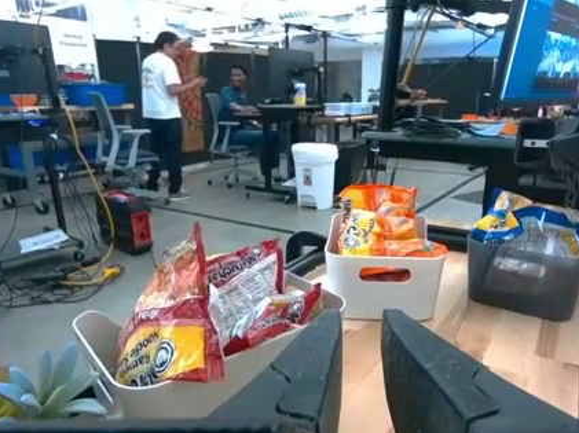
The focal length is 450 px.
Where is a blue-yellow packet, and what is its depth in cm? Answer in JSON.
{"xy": [557, 231], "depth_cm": 49.4}
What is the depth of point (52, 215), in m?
3.59
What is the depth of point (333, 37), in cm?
502.2
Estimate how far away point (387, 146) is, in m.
1.20
